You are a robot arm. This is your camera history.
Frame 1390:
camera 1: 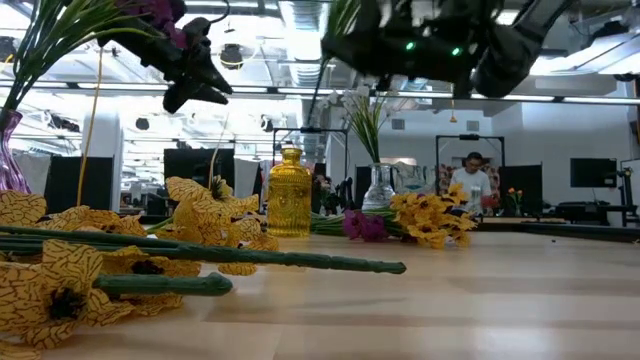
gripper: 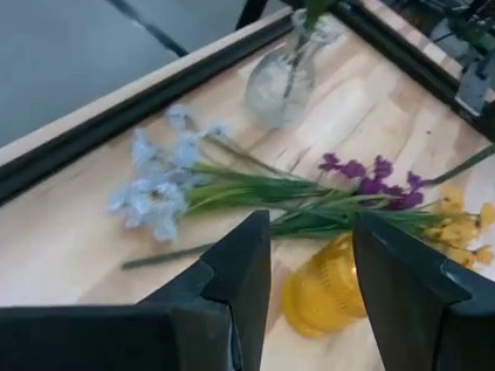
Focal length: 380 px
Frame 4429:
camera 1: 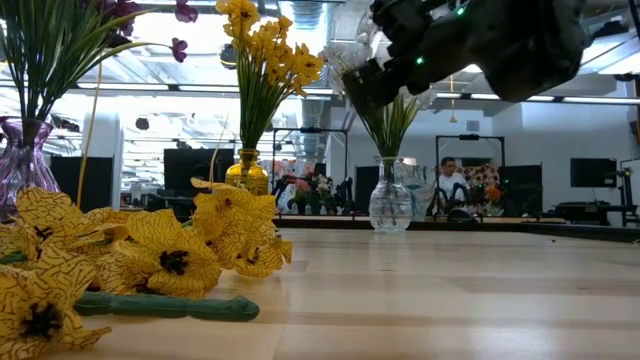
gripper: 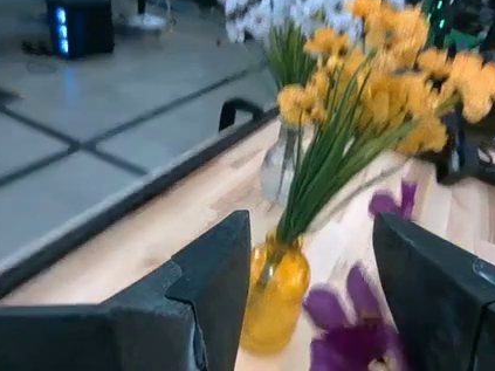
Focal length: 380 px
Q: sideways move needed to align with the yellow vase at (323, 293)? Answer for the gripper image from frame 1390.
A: 22 millimeters right
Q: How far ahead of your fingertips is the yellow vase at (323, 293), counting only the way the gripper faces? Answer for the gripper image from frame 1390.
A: Roughly 126 millimeters
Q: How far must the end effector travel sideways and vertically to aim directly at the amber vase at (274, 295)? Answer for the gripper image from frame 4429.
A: 14 millimeters left, then 170 millimeters down
